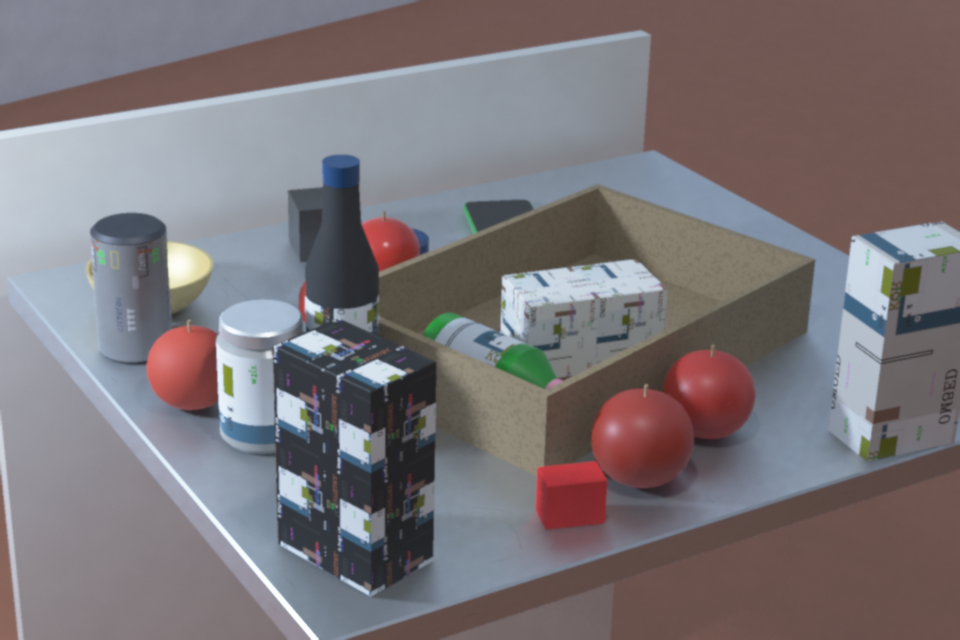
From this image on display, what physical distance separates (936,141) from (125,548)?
2972 millimetres

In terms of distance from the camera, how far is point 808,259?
1.695 meters

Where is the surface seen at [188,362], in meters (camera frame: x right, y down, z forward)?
(-0.241, 0.035, 1.523)

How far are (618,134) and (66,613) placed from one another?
83.6 centimetres

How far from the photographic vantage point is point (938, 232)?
1.490 m

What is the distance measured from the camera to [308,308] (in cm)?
150.0

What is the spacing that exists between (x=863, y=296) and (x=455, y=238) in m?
0.548

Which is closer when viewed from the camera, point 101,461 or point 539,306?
point 539,306

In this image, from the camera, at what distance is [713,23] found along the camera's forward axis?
5.360 metres

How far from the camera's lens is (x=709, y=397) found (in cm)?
149.8

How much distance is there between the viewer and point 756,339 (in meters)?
1.661

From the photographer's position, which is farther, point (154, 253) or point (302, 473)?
point (154, 253)

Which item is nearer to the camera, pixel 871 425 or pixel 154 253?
pixel 871 425

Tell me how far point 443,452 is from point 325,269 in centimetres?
18.0

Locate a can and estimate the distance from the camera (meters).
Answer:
(130, 285), 1.598 meters

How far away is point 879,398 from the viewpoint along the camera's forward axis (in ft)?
4.875

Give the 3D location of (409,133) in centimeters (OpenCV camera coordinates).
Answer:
(-7.7, -20.5, 201.7)

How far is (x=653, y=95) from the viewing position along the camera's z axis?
4762 millimetres

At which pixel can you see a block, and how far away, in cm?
[571,495], 139.7 cm
